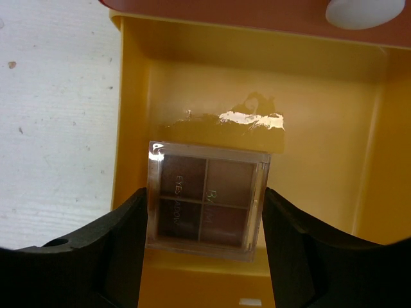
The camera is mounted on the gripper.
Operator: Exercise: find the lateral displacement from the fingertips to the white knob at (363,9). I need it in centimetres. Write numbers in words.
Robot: Right five centimetres.
